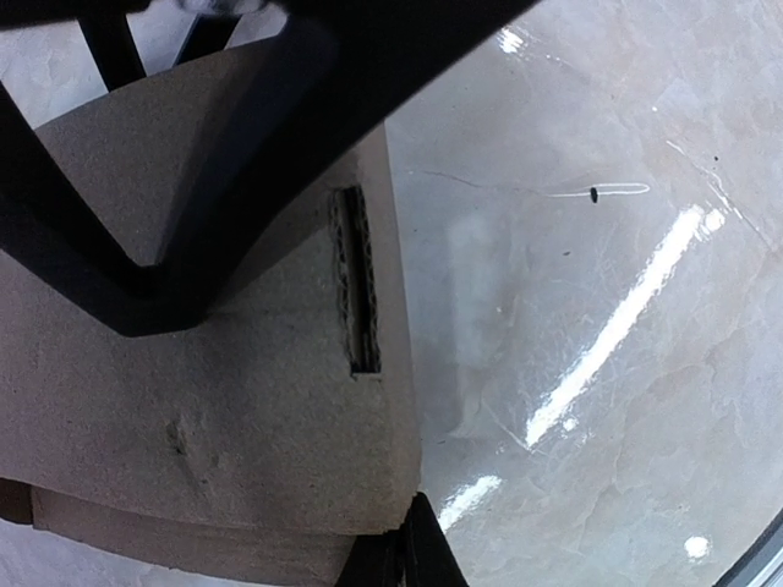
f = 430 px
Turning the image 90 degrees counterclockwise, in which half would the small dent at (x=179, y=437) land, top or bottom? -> bottom
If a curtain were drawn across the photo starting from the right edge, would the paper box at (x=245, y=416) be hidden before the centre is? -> no
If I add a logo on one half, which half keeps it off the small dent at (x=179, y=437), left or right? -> right
